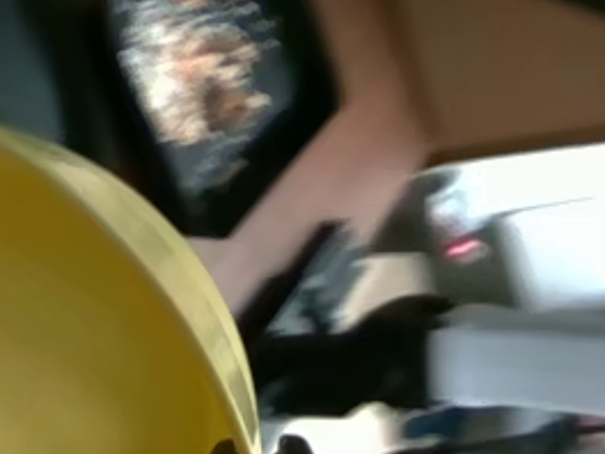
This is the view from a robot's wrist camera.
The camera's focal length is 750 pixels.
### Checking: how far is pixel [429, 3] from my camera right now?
around 927 mm

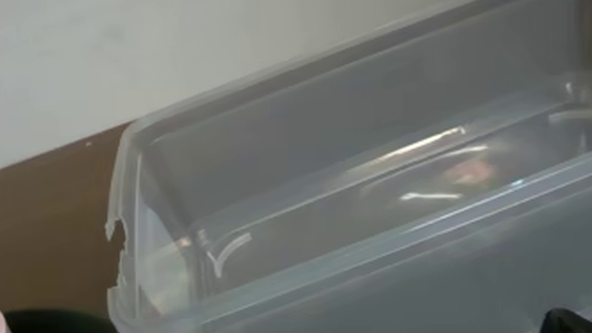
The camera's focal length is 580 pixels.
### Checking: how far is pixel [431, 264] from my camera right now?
around 225 mm

